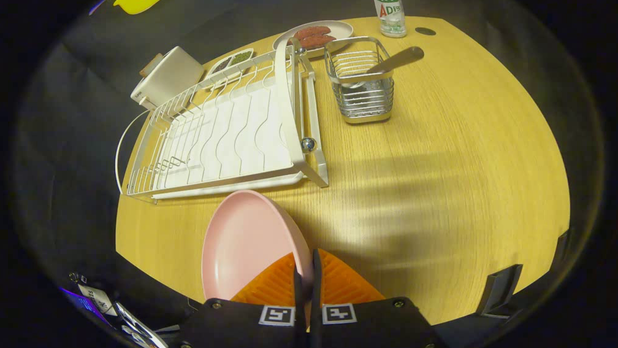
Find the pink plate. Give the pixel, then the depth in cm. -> column 244, row 239, 20.3 centimetres
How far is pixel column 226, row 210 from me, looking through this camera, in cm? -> The distance from the camera to pixel column 226, row 210 is 21.6 centimetres.
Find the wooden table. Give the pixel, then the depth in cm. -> column 449, row 178, 18.7 centimetres
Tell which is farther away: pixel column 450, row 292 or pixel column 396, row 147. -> Between pixel column 450, row 292 and pixel column 396, row 147, the greater distance from the camera belongs to pixel column 396, row 147.
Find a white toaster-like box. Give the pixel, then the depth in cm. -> column 167, row 77, 36.3 centimetres
